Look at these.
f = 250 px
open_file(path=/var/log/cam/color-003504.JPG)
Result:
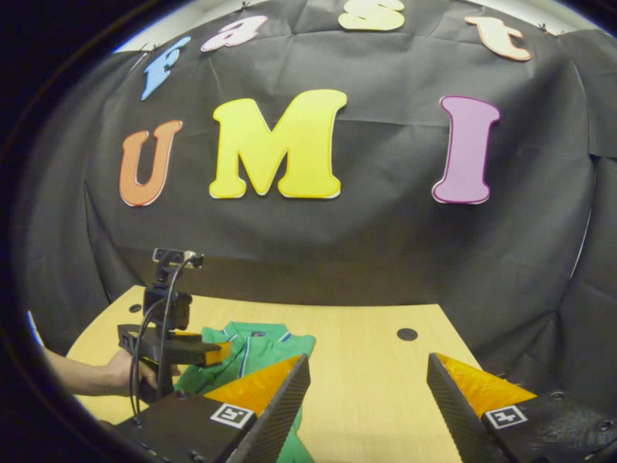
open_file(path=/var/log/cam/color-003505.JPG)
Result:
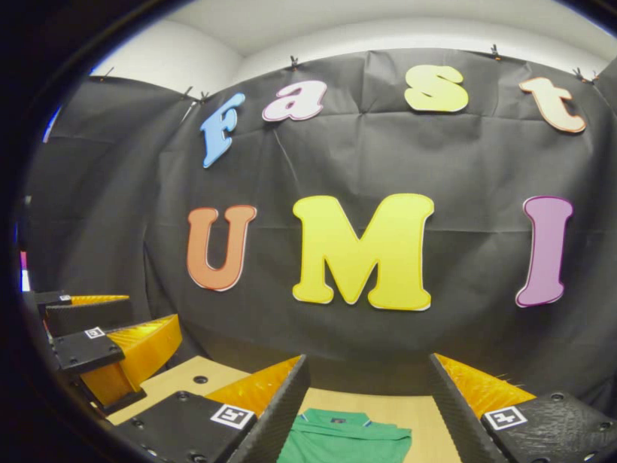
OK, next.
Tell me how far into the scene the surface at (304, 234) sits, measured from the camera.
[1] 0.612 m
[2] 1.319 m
1
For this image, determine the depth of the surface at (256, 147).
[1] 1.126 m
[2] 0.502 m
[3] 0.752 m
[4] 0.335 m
3
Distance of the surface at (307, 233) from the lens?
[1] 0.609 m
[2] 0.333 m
1
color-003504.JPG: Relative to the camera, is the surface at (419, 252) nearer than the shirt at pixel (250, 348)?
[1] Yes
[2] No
2
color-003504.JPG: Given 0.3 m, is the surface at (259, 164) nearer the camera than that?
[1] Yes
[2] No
2
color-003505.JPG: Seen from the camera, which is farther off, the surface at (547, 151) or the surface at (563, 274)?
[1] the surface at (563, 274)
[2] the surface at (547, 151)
2
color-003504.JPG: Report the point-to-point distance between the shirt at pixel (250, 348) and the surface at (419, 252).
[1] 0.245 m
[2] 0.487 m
2
